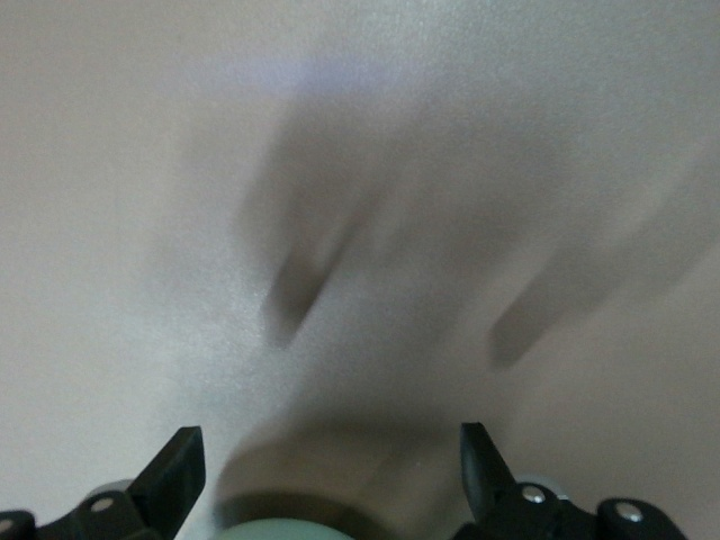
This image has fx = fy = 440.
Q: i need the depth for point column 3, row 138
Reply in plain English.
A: Point column 3, row 138 lies at roughly 15.2cm from the camera.
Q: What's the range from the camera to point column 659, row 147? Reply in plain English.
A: Along the camera's viewing axis, point column 659, row 147 is 13.4cm out.
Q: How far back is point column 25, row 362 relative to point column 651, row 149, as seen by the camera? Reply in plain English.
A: Point column 25, row 362 is farther from the camera than point column 651, row 149 by 5.8cm.
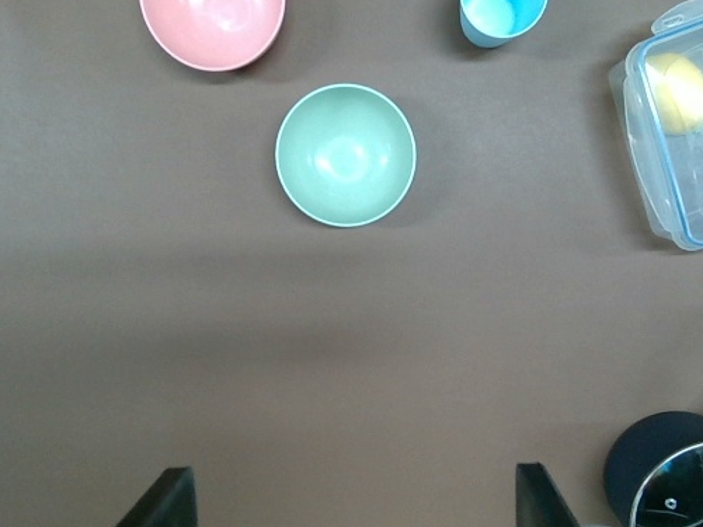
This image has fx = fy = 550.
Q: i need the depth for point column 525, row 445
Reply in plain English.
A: Point column 525, row 445 lies at roughly 60.6cm from the camera.
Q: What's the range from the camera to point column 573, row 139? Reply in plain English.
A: Along the camera's viewing axis, point column 573, row 139 is 55.5cm out.
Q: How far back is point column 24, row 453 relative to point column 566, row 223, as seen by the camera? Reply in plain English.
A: Point column 24, row 453 is farther from the camera than point column 566, row 223 by 8.5cm.
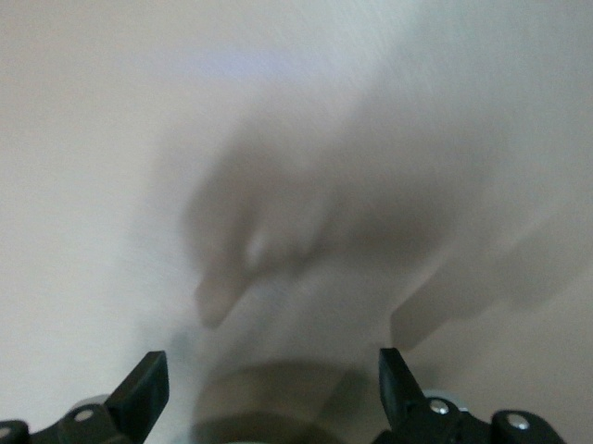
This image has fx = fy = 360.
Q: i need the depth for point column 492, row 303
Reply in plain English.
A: Point column 492, row 303 lies at roughly 14.3cm from the camera.
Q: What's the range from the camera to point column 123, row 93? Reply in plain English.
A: Along the camera's viewing axis, point column 123, row 93 is 13.5cm out.
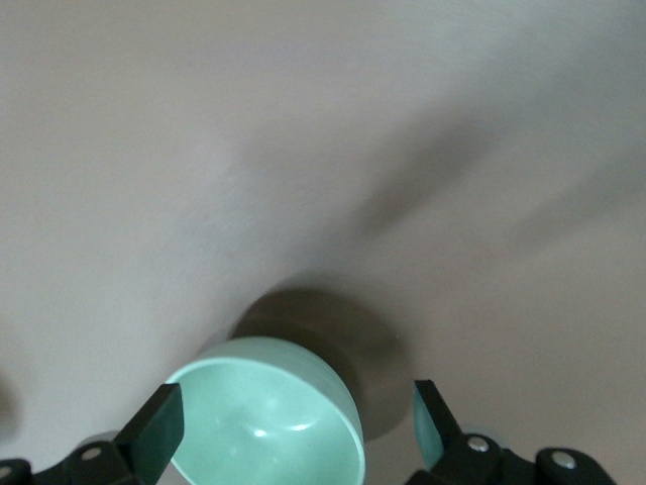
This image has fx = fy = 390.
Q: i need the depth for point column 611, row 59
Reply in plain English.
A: Point column 611, row 59 lies at roughly 17.3cm from the camera.
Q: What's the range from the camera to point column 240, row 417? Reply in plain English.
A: Along the camera's viewing axis, point column 240, row 417 is 26.9cm out.
